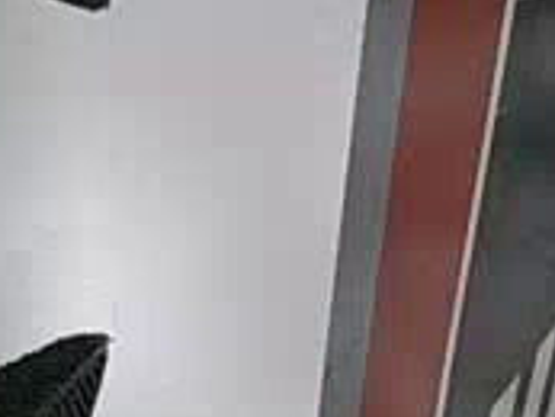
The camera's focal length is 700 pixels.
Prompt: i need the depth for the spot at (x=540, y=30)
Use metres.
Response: around 3.26 m

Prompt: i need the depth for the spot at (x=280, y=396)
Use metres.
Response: around 0.56 m

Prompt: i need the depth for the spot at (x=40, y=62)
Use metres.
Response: around 0.31 m

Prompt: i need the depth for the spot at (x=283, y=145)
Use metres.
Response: around 0.47 m

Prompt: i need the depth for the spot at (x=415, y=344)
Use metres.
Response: around 3.02 m

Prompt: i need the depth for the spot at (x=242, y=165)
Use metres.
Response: around 0.44 m

